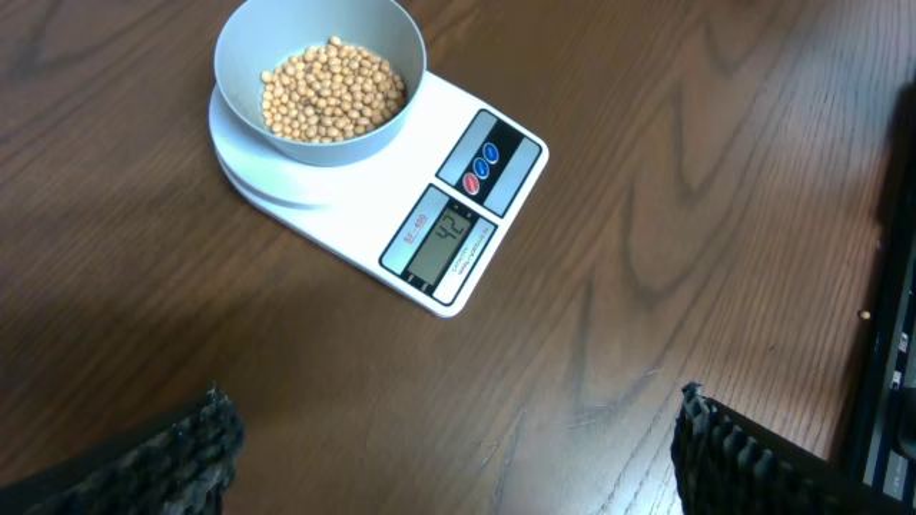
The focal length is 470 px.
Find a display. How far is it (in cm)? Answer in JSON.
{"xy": [431, 259], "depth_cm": 30.6}
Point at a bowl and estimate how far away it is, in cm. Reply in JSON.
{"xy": [275, 27], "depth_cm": 29.5}
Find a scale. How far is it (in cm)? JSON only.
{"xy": [411, 209], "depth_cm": 31.2}
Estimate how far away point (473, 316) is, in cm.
31.5
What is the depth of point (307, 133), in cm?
29.0
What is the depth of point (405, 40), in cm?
29.5
